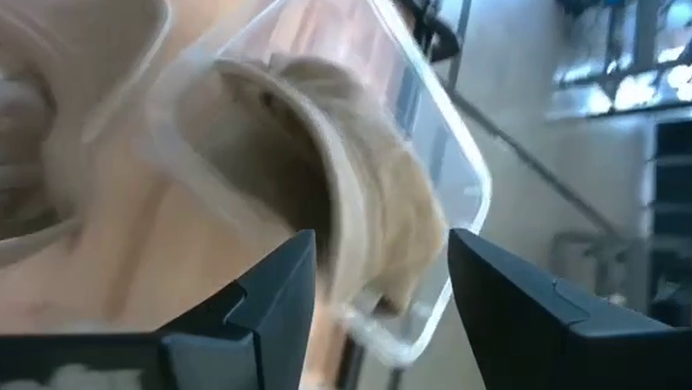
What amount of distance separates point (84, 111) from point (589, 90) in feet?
12.49

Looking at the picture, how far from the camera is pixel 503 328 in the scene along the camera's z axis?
78 mm

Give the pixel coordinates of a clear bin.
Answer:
(461, 183)

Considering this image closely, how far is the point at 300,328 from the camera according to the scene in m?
0.09

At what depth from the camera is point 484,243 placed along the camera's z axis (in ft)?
0.31

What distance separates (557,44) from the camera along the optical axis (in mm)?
2904

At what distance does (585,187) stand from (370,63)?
3.34 m

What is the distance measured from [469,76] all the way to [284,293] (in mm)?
2346

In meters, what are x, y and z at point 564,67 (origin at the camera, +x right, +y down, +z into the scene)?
(1.693, -0.985, 2.992)

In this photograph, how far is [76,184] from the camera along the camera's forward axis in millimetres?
279

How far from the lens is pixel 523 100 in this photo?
2585 millimetres

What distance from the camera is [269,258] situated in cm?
8.6

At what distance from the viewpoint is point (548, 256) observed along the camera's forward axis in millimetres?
2774

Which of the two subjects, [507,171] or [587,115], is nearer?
[507,171]

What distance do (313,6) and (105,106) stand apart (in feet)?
0.74

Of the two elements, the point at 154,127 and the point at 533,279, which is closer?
the point at 533,279

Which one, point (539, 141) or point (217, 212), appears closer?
point (217, 212)

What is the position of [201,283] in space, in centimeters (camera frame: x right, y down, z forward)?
(-12.2, 7.5, 34.1)
